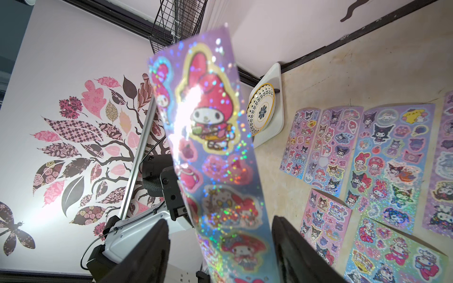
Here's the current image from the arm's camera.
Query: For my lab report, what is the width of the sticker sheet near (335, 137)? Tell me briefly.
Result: Measured across, the sticker sheet near (335, 137) comes to 8.0 cm.
